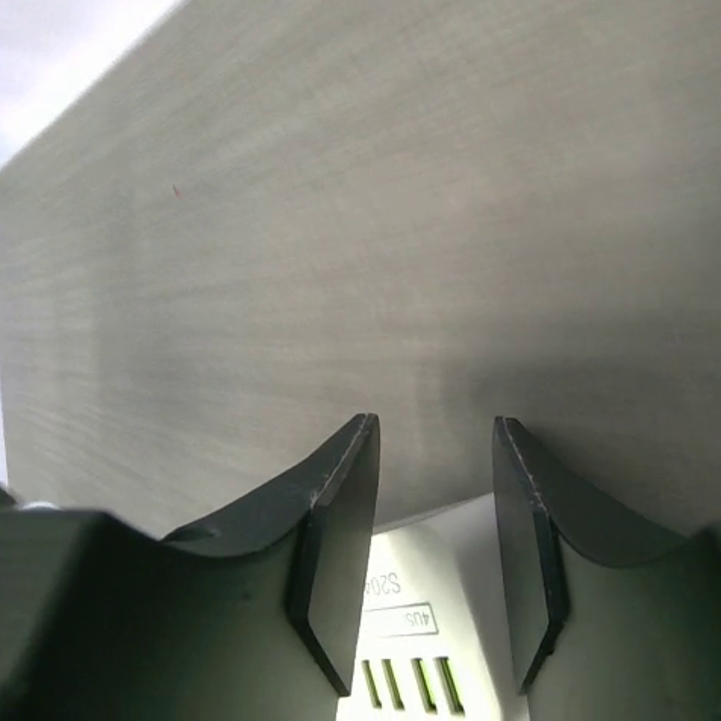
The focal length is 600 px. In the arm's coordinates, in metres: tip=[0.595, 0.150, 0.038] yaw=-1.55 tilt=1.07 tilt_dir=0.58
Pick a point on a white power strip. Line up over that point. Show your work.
White power strip: at (433, 638)
Where the gripper would land: (471, 422)
Gap right in the image ≈ 0.014 m, after correcting for the viewing angle (in raw pixels, the point is left of the landing spot)
Gap up in the image ≈ -0.044 m
Image right, in the arm's axes = (cos(yaw), sin(yaw)) = (cos(-1.55), sin(-1.55)) = (0.021, -1.000)
Image up, in the arm's axes = (-sin(yaw), cos(yaw)) = (1.000, 0.021)
Move = gap right × image right + gap up × image up = 0.014 × (0.021, -1.000) + (-0.044) × (1.000, 0.021) = (-0.044, -0.015) m
Target = tip + move = (0.595, 0.150) + (-0.044, -0.015) = (0.551, 0.135) m
Length of the move = √((-0.044)² + (-0.015)²) = 0.046 m
Already lined up (within 0.02 m)? 0.046 ≥ 0.02, so no
